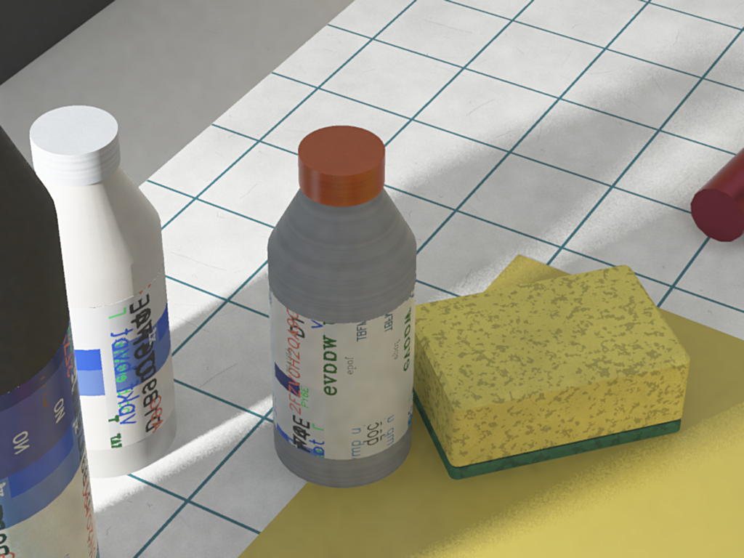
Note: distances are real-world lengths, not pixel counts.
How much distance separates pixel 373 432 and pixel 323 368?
0.038 m

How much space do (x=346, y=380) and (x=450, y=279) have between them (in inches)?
5.67

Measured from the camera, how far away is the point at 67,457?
0.573 m

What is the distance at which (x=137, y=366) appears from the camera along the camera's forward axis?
69.2cm

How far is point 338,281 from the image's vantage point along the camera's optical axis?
655 mm

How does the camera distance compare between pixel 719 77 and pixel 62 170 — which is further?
pixel 719 77

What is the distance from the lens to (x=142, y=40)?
2.631 meters

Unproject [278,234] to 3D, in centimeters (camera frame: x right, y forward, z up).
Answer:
(-3.3, 66.8, 1.6)

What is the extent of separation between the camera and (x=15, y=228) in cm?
51.7

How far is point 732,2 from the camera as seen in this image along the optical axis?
0.994 metres

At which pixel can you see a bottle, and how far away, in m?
(342, 316), 0.662 m

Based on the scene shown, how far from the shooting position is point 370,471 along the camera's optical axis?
714 millimetres

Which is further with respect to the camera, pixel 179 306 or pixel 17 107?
pixel 17 107

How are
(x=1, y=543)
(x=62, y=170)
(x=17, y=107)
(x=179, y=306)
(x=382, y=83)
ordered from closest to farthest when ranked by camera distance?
(x=1, y=543) → (x=62, y=170) → (x=179, y=306) → (x=382, y=83) → (x=17, y=107)

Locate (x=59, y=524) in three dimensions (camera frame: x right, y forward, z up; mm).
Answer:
(-96, 581, -75)

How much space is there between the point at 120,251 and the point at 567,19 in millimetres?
390

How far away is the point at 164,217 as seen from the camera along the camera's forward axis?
2.777ft

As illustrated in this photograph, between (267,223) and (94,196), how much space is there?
7.73 inches
